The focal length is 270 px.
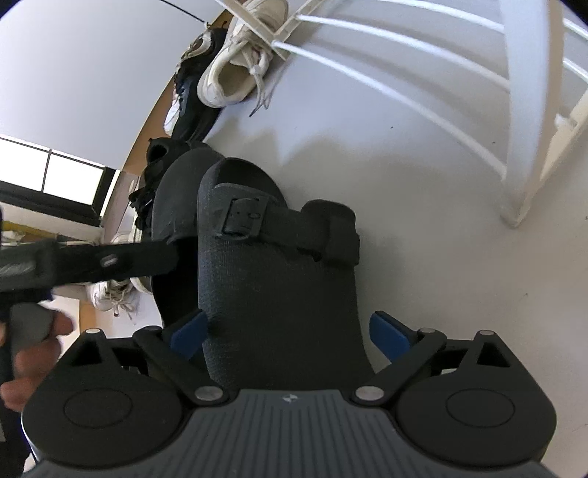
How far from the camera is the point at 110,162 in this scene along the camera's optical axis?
2.176 feet

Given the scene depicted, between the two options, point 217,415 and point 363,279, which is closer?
point 217,415

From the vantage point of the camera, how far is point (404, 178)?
0.219m

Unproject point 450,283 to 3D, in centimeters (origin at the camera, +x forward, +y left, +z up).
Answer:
(17.7, -11.5, -2.6)

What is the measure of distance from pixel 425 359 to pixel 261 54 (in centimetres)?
47.6

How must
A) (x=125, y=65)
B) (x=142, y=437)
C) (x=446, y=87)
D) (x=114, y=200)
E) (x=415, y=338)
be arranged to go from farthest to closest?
(x=114, y=200), (x=125, y=65), (x=446, y=87), (x=415, y=338), (x=142, y=437)

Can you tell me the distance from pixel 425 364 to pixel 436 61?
0.954ft

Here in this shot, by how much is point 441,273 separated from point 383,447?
17.2 centimetres

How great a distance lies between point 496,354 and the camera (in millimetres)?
67

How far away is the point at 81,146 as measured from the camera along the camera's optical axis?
1.878ft

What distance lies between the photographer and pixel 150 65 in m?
0.507

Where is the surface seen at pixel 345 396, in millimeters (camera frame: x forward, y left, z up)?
(56, -12, -35)

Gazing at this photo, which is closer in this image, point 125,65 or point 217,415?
point 217,415

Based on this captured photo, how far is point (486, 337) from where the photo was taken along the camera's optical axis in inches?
2.96

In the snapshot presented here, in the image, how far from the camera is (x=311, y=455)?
0.129 feet

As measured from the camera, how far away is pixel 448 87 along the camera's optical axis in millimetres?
198

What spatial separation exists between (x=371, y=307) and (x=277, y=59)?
0.438 meters

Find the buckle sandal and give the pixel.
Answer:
(279, 279)
